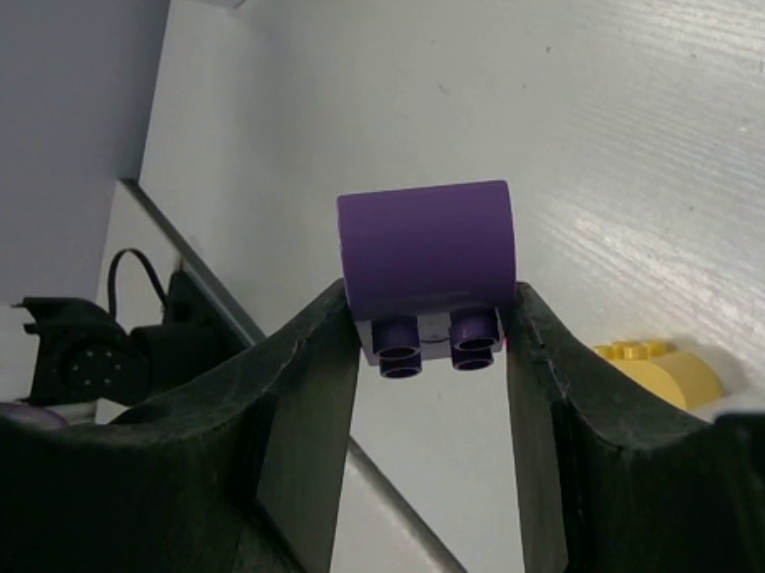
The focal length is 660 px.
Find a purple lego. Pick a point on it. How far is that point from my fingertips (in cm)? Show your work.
Where the fingertips would meet: pixel (434, 295), depth ~ 14.9 cm
Purple lego: pixel (428, 254), depth ~ 12.1 cm
Forward = object depth - fingertip depth = 12.1 - 14.9 = -2.8 cm
Right of the fingertips ~ 0.0 cm
Down from the fingertips ~ -1.1 cm
Distance = sqrt(forward**2 + right**2 + down**2) = sqrt((-2.8)**2 + 0.0**2 + (-1.1)**2) = 3.0 cm
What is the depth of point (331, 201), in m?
0.458
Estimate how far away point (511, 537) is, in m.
0.340
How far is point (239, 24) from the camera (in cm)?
55.7
